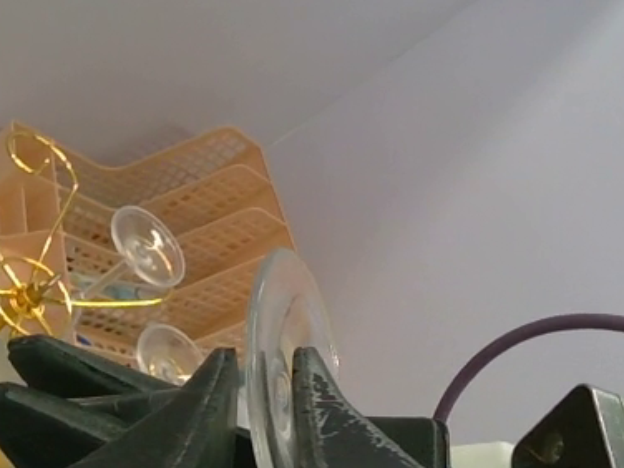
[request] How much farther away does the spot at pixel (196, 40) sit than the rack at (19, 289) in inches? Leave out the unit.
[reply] 20.0
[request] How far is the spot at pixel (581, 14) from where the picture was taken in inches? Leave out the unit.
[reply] 37.4
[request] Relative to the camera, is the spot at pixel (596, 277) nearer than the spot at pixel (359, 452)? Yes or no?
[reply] No.
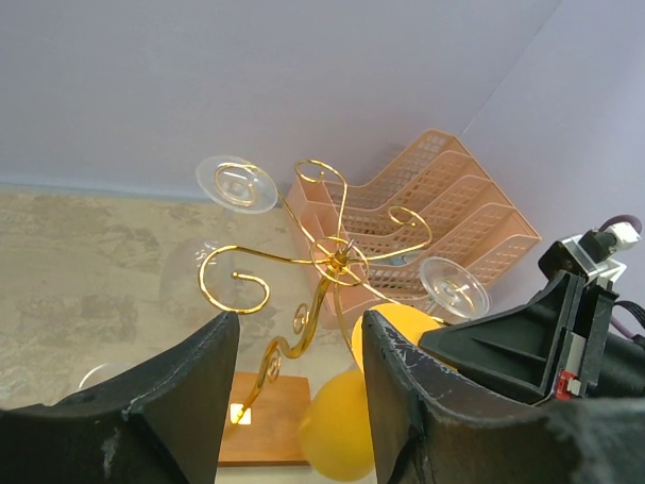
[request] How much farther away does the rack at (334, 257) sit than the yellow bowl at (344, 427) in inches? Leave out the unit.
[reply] 2.9
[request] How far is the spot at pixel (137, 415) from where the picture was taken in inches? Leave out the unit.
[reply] 2.4
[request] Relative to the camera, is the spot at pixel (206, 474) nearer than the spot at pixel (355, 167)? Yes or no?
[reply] Yes.
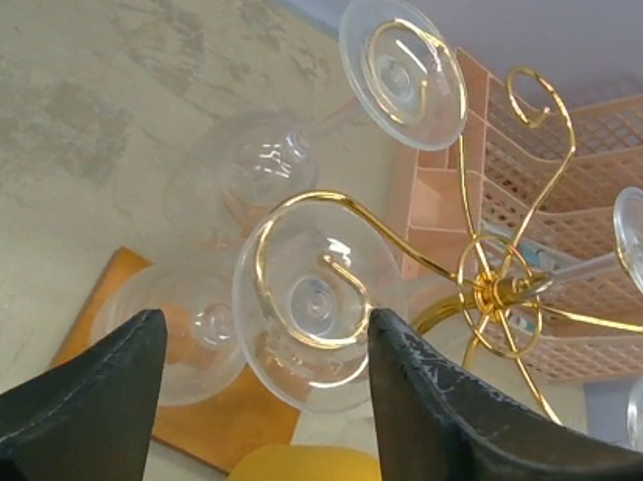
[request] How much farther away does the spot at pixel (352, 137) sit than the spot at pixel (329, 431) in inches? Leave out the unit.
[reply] 5.2
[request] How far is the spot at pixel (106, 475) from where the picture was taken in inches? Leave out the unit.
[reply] 3.9
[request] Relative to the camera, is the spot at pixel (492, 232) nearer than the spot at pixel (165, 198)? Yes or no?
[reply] No.
